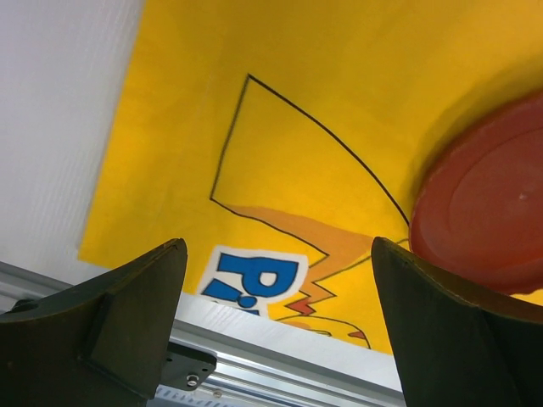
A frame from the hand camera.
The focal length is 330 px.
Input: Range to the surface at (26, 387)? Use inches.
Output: 2.4in
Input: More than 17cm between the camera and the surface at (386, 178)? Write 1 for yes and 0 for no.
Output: 1
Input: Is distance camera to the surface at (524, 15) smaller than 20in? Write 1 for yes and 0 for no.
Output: 1
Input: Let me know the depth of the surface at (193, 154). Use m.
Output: 0.212m
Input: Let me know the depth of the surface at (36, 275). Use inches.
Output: 11.0in
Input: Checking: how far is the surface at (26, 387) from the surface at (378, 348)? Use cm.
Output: 34.9cm
